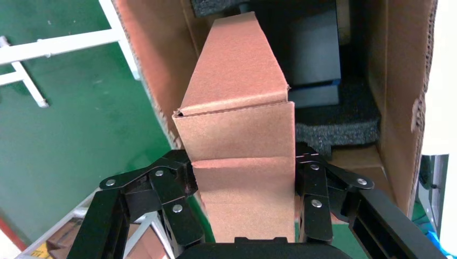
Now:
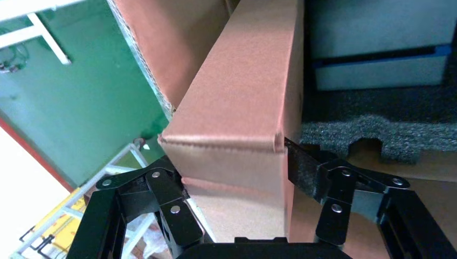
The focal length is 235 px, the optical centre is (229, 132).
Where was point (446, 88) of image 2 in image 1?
[341, 106]
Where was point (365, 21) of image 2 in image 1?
[288, 64]
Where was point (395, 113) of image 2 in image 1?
[311, 121]
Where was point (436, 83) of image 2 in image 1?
[336, 103]
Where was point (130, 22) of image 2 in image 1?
[139, 55]
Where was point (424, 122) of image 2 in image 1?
[327, 125]
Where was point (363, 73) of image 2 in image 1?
[291, 98]
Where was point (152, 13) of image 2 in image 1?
[151, 51]
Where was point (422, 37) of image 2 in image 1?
[323, 74]
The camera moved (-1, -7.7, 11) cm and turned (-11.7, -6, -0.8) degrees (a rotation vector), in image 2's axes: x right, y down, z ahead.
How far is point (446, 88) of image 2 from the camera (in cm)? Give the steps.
Same point in image 1: (341, 106)
Lens distortion: small
With the camera's turn undone = (341, 106) rotated by (11.7, 6, 0.8) degrees = (380, 54)
Parallax in x = 380 - 446 = -66 px
Pixels from centre = 380 - 229 = 151 px
Depth = (focal length · move right - pixels from centre · move ahead) / parallax = (235 · (-1) - 151 · 11) / (-66) = (-235 - 1661) / (-66) = -1896 / (-66) = 28.7 cm
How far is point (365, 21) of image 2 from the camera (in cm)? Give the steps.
Same point in image 1: (288, 64)
Lens distortion: small
With the camera's turn undone = (288, 64) rotated by (11.7, 6, 0.8) degrees = (323, 5)
Parallax in x = 323 - 365 = -42 px
Pixels from centre = 323 - 229 = 94 px
Depth = (focal length · move right - pixels from centre · move ahead) / parallax = (235 · (-1) - 94 · 11) / (-42) = (-235 - 1034) / (-42) = -1269 / (-42) = 30.2 cm
